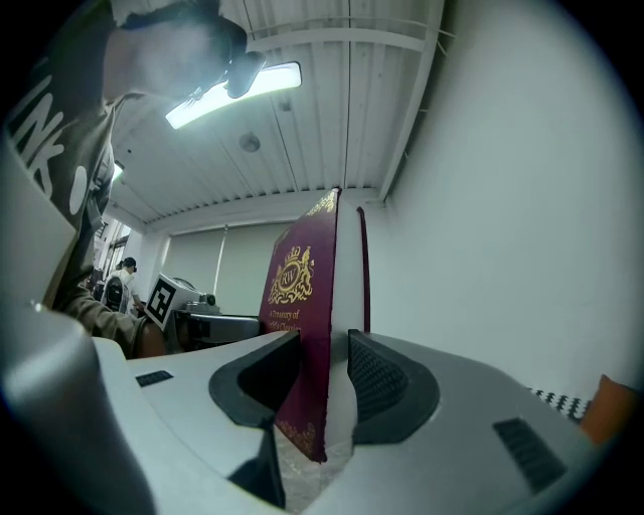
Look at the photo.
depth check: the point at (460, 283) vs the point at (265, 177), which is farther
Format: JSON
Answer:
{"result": "point at (265, 177)"}
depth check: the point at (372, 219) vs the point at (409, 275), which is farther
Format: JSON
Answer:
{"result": "point at (372, 219)"}
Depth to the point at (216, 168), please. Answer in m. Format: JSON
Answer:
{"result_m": 1.48}
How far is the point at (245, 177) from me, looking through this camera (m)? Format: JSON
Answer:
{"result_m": 1.70}
